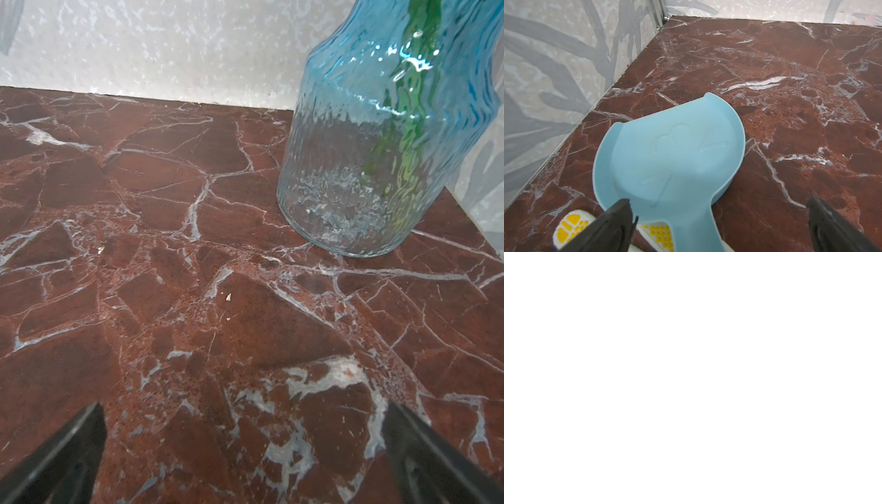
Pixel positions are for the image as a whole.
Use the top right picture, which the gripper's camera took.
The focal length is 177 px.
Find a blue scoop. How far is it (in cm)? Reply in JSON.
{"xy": [670, 152], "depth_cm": 18.9}
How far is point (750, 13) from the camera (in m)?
0.41
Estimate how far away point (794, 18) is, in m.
0.37
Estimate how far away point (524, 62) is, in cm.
22.4
